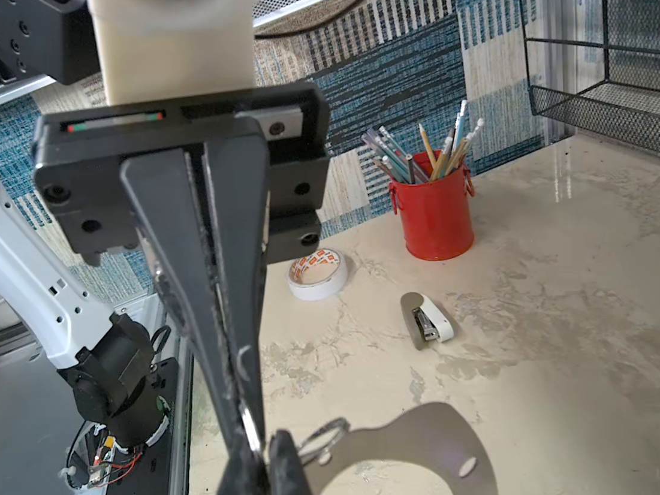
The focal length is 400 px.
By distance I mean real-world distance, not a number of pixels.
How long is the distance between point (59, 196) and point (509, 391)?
0.42 metres

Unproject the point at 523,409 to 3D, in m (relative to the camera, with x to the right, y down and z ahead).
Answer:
(0.168, 0.134, 0.408)

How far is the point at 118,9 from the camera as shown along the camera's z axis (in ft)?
0.28

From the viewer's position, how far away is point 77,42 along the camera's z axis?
19.1cm

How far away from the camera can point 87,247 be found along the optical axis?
144 mm

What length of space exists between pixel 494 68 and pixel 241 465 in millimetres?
792

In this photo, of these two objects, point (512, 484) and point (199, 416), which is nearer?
point (512, 484)

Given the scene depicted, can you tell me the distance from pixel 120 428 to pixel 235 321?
16.80 inches

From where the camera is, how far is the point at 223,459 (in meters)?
0.43

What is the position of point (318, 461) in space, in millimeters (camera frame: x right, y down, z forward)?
(-14, 179, 382)

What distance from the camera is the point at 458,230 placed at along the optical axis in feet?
1.89

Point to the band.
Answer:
(450, 461)

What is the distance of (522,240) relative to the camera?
1.909 ft

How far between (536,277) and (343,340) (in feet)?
0.78

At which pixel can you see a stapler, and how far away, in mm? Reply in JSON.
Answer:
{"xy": [428, 320], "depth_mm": 485}

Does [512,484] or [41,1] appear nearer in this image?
[41,1]

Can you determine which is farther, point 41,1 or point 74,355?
point 74,355

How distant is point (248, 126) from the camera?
0.444ft

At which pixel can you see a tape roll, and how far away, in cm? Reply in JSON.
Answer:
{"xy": [319, 275], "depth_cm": 60.1}

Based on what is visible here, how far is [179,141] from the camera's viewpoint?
127 mm
